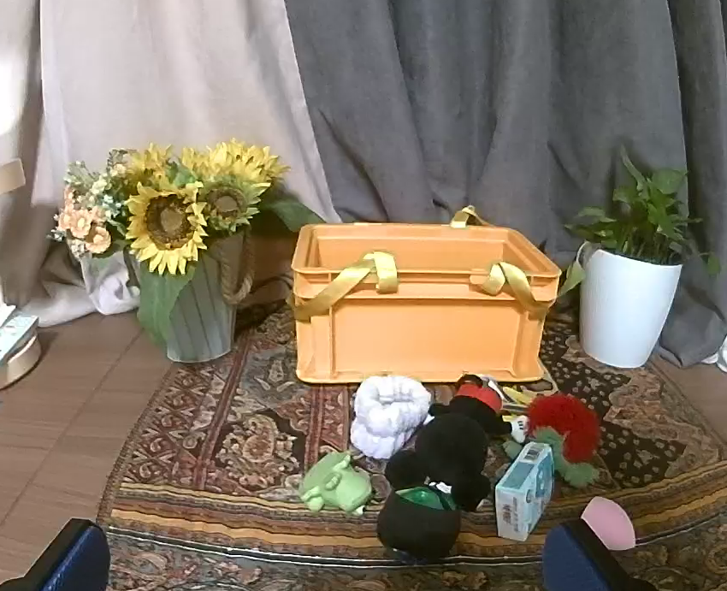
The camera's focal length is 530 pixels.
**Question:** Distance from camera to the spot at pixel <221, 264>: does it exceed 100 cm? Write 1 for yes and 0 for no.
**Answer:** 0

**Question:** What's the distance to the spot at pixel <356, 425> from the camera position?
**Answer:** 48.9 cm

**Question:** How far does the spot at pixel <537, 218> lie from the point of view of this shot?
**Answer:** 73.1 cm

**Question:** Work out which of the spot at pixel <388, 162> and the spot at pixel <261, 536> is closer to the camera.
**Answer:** the spot at pixel <261, 536>

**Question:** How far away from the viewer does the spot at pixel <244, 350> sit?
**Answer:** 67.5 cm

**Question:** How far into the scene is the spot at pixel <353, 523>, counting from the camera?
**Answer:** 40.0 cm

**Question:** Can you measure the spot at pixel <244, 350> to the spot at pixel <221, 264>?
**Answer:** 13.5 cm

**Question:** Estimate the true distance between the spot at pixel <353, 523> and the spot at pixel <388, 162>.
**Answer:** 48.0 cm

